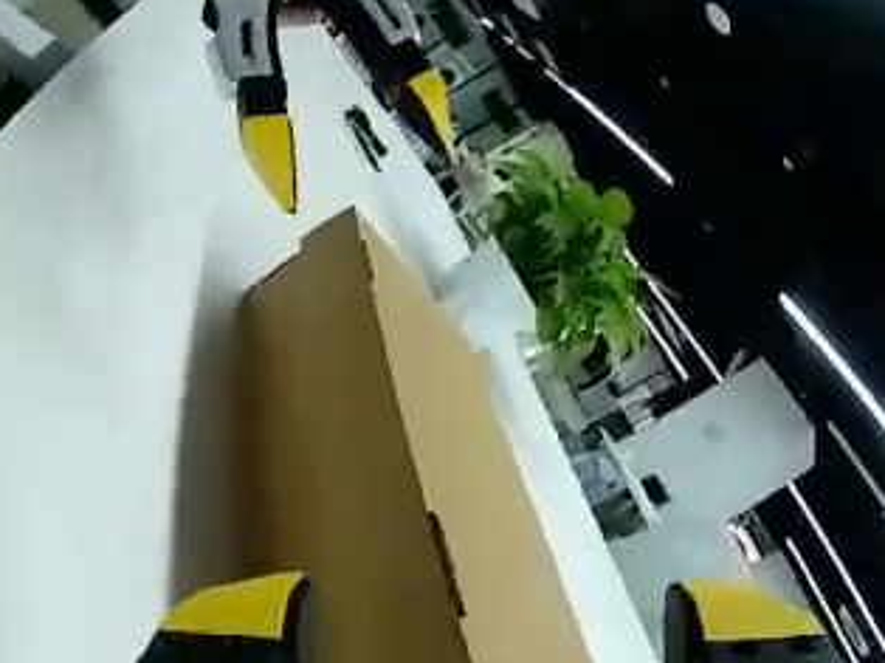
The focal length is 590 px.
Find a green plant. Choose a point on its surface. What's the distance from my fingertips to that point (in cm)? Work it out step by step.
Where the fingertips would meet: pixel (516, 559), depth ~ 12.8 cm
Green plant: pixel (565, 252), depth ~ 84.9 cm
Ahead = object depth - fingertip depth = 84.9 - 12.8 = 72.1 cm
Right of the fingertips ~ 13.1 cm
Down from the fingertips ~ -14.9 cm
Total distance = sqrt(ahead**2 + right**2 + down**2) = sqrt(72.1**2 + 13.1**2 + (-14.9)**2) = 74.8 cm
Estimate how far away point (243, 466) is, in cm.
26.4
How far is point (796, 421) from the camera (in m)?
4.932
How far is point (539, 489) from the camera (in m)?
0.829
